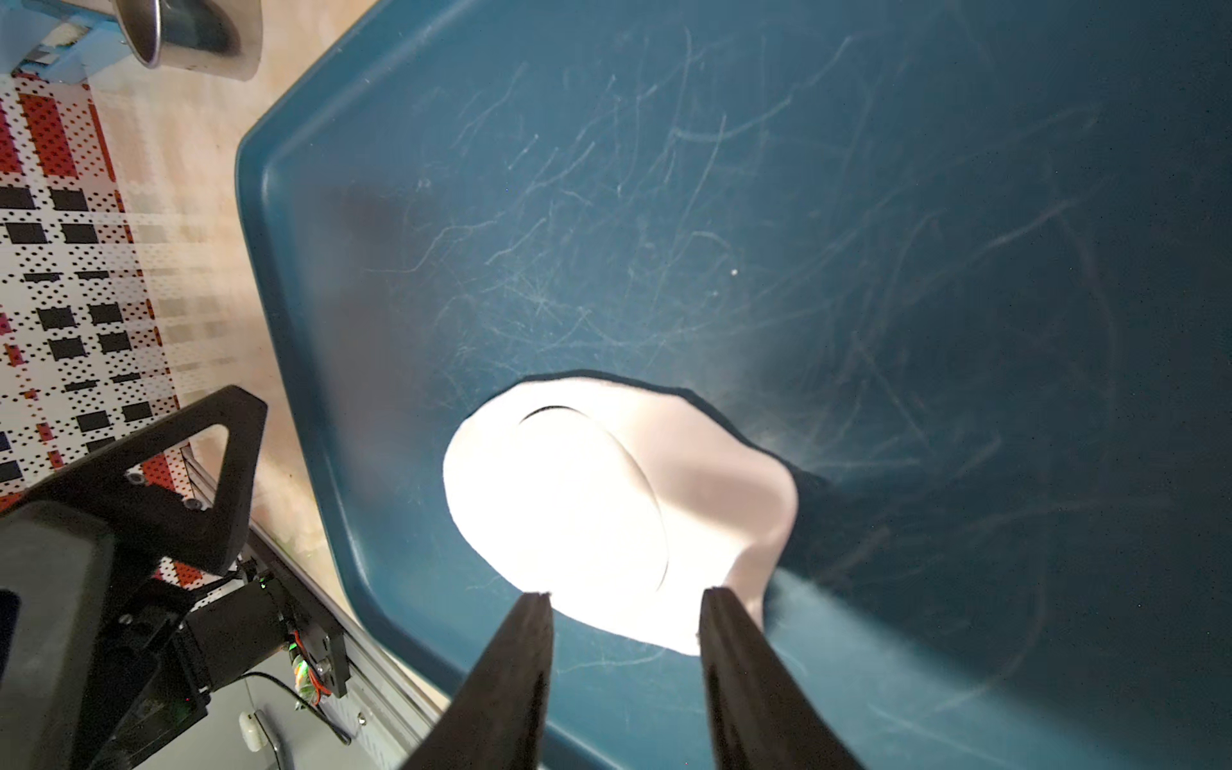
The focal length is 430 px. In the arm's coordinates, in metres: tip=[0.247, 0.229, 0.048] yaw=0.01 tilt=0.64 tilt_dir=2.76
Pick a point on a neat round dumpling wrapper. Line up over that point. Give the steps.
Neat round dumpling wrapper: at (586, 505)
Where the gripper would land: (686, 550)
Offset right in the image: about -0.035 m
Offset up in the image: about 0.002 m
Image right, in the arm's axes = (cos(yaw), sin(yaw)) = (cos(0.01), sin(0.01)) = (1.000, 0.010)
Image up, in the arm's axes = (-sin(yaw), cos(yaw)) = (-0.010, 1.000)
Move = offset right * image right + offset up * image up = -0.035 * (1.000, 0.010) + 0.002 * (-0.010, 1.000) = (-0.035, 0.002) m
Target = tip + move = (0.247, 0.229) + (-0.035, 0.002) = (0.212, 0.231) m
Length of the move = sqrt((-0.035)^2 + 0.002^2) = 0.035 m
Lined up before the move (within 0.02 m)? 0.035 >= 0.02, so no
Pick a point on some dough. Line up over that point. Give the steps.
Dough: at (767, 505)
Where the gripper would land: (686, 550)
Offset right in the image: about 0.021 m
Offset up in the image: about 0.019 m
Image right, in the arm's axes = (cos(yaw), sin(yaw)) = (cos(0.01), sin(0.01)) = (1.000, 0.010)
Image up, in the arm's axes = (-sin(yaw), cos(yaw)) = (-0.010, 1.000)
Move = offset right * image right + offset up * image up = 0.021 * (1.000, 0.010) + 0.019 * (-0.010, 1.000) = (0.021, 0.019) m
Target = tip + move = (0.247, 0.229) + (0.021, 0.019) = (0.268, 0.248) m
Length of the move = sqrt(0.021^2 + 0.019^2) = 0.028 m
Lined up before the move (within 0.02 m)? 0.028 >= 0.02, so no
